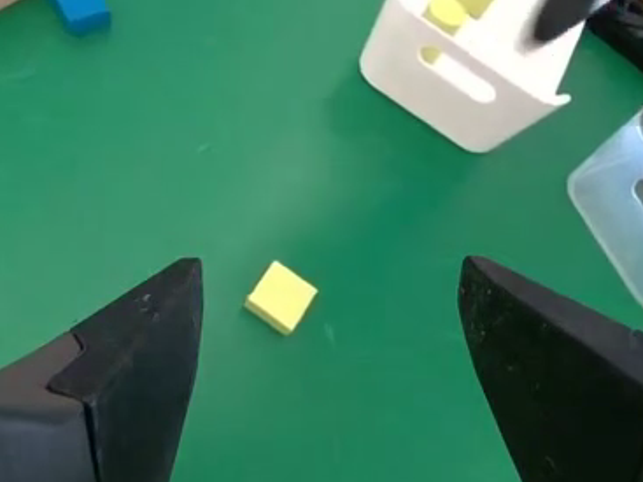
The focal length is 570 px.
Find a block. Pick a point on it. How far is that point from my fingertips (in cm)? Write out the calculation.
Where the fingertips would meet: at (330, 294), depth ≈ 11.0 cm
Block: at (282, 297), depth ≈ 32.5 cm
Forward = object depth − fingertip depth = 32.5 − 11.0 = 21.5 cm
Right of the fingertips ≈ -0.7 cm
Down from the fingertips ≈ 3.9 cm
Total distance = √(forward² + right² + down²) = √(21.5² + (-0.7)² + 3.9²) = 21.9 cm
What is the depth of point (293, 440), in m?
0.30
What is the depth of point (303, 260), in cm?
35.4
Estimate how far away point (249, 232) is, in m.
0.35
